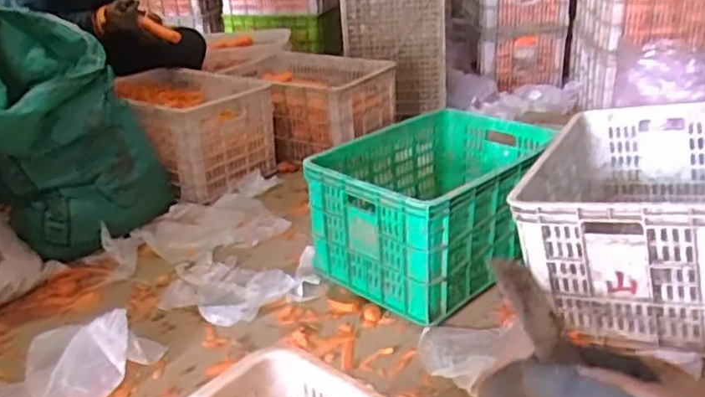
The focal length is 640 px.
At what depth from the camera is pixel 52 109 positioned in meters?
1.314

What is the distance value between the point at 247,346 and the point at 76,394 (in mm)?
290

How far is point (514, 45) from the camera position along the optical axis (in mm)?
2456

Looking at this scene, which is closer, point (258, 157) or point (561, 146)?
point (561, 146)

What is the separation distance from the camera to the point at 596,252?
1.032m

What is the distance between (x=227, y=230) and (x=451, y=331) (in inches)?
25.03

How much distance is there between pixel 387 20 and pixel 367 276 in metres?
1.132

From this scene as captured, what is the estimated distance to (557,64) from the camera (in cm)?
241.1

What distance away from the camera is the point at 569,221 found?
40.37 inches

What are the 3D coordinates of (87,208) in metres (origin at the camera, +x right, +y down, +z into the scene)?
(-0.591, 0.023, 1.434)

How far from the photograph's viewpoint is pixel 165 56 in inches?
79.66

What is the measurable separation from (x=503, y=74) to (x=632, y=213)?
5.108 ft

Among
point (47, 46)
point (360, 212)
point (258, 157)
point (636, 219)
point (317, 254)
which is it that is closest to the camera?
point (636, 219)

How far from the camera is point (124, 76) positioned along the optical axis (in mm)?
1974

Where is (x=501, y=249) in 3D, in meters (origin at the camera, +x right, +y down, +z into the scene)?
(0.300, 0.102, 1.283)

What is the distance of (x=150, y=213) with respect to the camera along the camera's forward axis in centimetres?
157.6

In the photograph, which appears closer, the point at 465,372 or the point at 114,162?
the point at 465,372

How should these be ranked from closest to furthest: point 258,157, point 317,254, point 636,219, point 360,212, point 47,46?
point 636,219 → point 360,212 → point 317,254 → point 47,46 → point 258,157

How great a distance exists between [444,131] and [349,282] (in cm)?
49.9

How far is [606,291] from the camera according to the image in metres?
1.055

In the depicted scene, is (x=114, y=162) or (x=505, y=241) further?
(x=114, y=162)

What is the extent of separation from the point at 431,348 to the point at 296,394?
435 millimetres

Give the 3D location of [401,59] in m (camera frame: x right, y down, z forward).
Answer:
(0.171, -0.489, 2.220)
